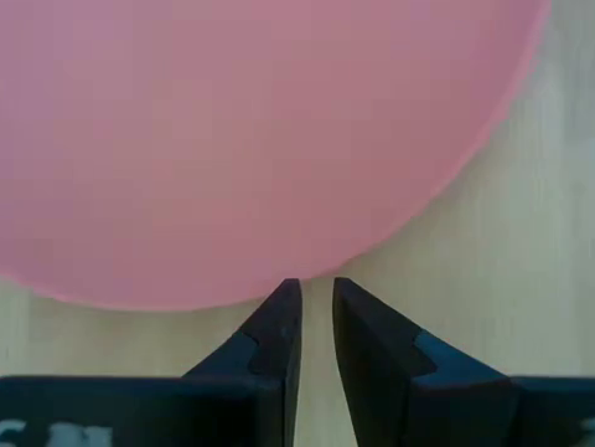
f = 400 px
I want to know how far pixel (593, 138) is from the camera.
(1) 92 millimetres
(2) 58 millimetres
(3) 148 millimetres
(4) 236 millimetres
3

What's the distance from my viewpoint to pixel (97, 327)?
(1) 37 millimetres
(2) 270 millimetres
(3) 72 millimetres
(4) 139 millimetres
4

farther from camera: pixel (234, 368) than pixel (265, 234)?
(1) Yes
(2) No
2

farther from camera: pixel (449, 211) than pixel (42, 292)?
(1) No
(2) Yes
2

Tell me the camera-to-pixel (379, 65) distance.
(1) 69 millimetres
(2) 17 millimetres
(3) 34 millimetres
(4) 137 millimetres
4

